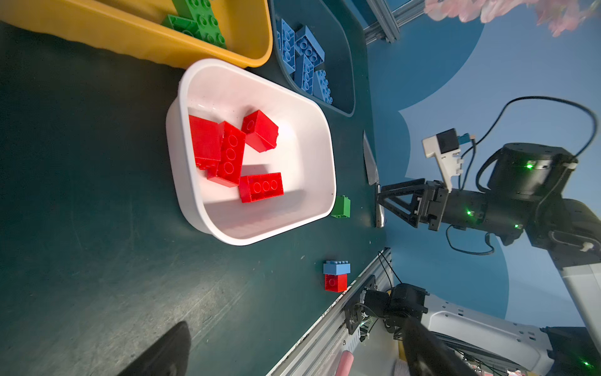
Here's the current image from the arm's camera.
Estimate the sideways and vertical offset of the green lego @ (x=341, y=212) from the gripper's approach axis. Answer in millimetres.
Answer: Right by 101 millimetres; down by 127 millimetres
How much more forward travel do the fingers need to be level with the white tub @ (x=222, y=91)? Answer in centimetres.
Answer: ~19.9 centimetres
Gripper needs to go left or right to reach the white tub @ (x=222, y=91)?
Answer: Left
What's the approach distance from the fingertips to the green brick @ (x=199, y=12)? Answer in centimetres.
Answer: ~21.6 centimetres
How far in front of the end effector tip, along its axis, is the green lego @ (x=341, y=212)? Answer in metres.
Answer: ~0.336 metres
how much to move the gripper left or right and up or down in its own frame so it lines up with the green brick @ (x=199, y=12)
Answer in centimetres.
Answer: Left by 9.6 centimetres; up by 15.7 centimetres
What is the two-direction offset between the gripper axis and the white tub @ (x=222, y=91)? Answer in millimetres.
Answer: Left by 78 millimetres; up by 89 millimetres
